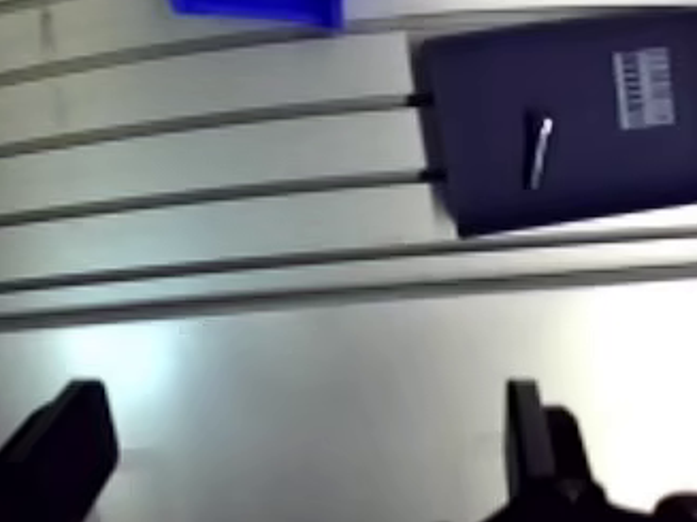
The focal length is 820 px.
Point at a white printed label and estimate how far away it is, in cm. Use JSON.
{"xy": [644, 64], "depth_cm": 49.6}
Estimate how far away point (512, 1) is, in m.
0.48
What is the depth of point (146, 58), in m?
0.49
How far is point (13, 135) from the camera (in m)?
0.50
